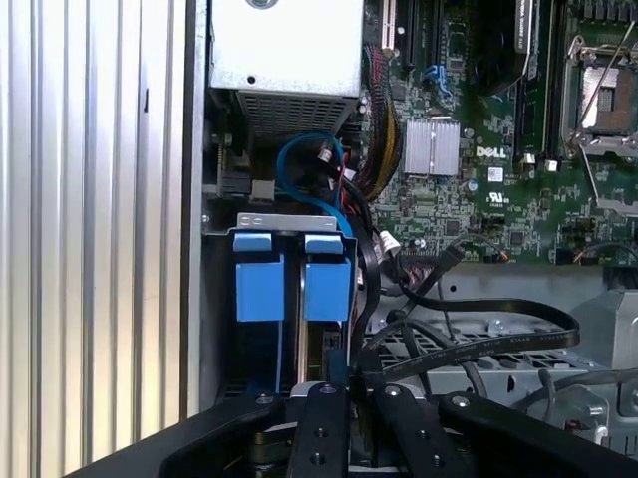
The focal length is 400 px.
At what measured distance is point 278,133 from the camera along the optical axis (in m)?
0.225

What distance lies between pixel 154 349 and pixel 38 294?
3.90 inches

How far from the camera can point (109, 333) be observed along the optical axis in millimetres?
317

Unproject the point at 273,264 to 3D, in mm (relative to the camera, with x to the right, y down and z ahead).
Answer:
(-20, 9, 174)

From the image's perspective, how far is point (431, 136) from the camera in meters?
0.309

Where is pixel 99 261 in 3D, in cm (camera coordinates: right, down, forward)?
(-17.6, 1.4, 31.3)

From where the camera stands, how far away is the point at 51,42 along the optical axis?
11.86 inches

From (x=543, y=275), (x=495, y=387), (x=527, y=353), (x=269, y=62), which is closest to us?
(x=269, y=62)

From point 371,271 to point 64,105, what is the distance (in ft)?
0.899

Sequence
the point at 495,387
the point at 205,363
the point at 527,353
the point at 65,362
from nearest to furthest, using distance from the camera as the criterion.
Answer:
the point at 205,363
the point at 495,387
the point at 527,353
the point at 65,362

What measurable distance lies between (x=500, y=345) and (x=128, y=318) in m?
0.276

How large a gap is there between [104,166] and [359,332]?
0.238m

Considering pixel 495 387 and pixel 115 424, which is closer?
pixel 495 387

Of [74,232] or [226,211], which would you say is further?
[74,232]

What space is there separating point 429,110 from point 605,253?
0.656 ft

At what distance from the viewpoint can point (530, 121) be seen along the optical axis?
1.007ft

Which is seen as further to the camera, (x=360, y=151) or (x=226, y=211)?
(x=360, y=151)

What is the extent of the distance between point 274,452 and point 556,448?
0.218 ft

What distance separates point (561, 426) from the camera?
22.2 centimetres

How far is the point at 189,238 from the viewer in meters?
0.158

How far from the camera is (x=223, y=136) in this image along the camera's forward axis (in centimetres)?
18.5

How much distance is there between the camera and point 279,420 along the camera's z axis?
10.7cm

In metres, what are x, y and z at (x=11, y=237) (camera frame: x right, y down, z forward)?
(-0.240, -0.005, 0.303)
